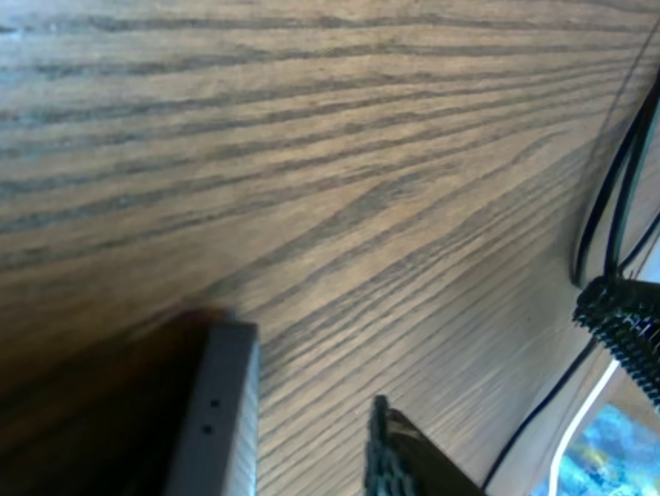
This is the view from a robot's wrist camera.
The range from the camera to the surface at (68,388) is 0.073 meters.
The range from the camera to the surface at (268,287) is 0.096 meters.
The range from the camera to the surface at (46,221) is 0.059 meters.
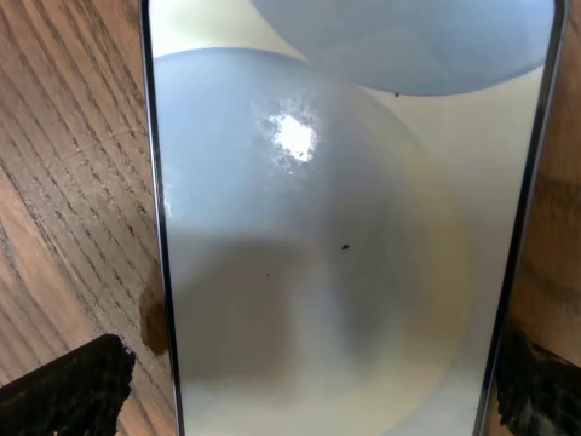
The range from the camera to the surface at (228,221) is 0.083 meters.
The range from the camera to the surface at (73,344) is 0.113 meters.
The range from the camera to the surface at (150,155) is 0.093 meters.
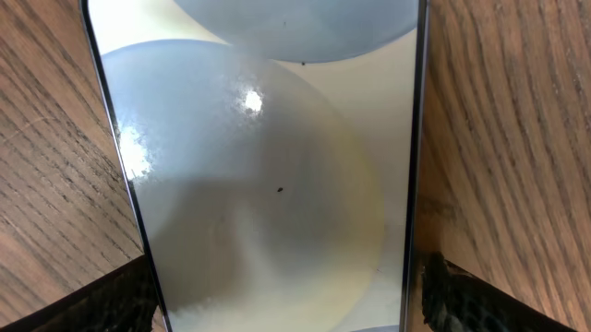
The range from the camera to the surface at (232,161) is 0.082 meters.
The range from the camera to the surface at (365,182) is 0.086 meters.
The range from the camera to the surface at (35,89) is 0.081 meters.
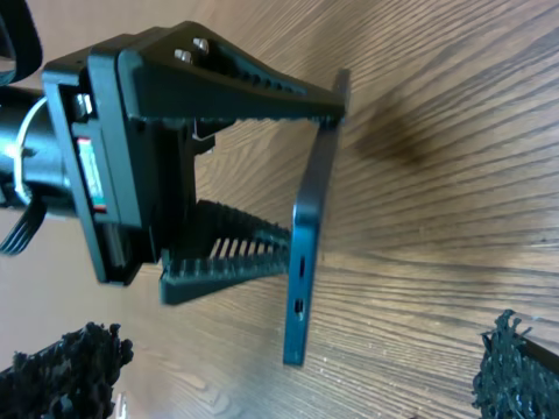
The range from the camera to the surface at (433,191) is 0.223 meters.
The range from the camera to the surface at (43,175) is 0.154 meters.
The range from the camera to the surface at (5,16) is 0.167 meters.
